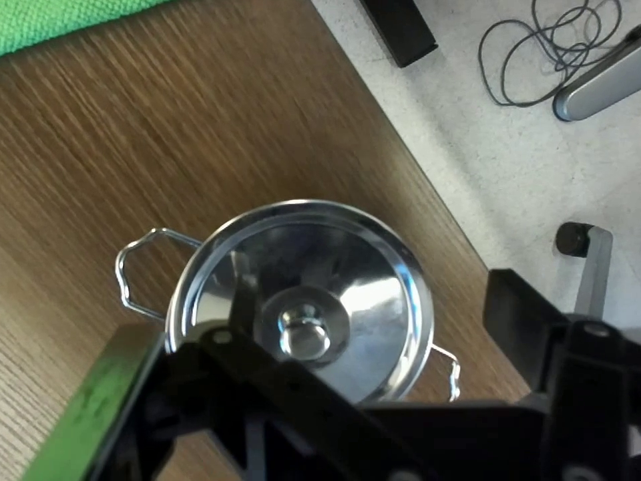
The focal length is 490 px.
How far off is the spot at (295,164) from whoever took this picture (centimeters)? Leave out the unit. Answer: 20.6
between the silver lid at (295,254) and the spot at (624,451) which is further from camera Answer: silver lid at (295,254)
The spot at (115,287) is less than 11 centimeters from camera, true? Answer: no
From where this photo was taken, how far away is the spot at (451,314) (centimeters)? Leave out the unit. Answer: 22.9
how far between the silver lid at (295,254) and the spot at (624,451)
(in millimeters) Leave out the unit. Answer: 129
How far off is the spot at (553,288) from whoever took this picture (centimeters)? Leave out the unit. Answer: 111.5
